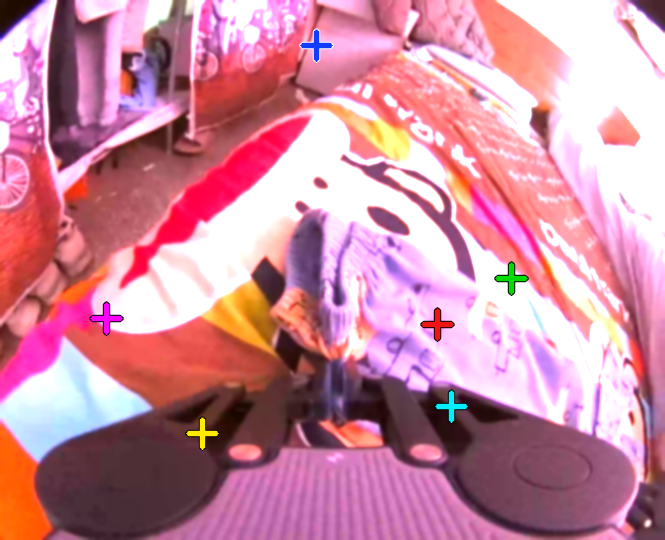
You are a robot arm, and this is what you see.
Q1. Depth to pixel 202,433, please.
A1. Its depth is about 6.4 centimetres.

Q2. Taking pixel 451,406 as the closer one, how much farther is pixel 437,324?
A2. It's 12.7 centimetres deeper.

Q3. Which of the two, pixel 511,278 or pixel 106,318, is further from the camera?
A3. Pixel 511,278, I'd say.

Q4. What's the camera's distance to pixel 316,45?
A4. 111.1 centimetres or so.

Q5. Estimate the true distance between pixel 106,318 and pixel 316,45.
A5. Close to 151.6 centimetres.

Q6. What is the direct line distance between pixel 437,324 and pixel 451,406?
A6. ~13.3 centimetres

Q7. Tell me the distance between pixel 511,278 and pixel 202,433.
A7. About 37.0 centimetres apart.

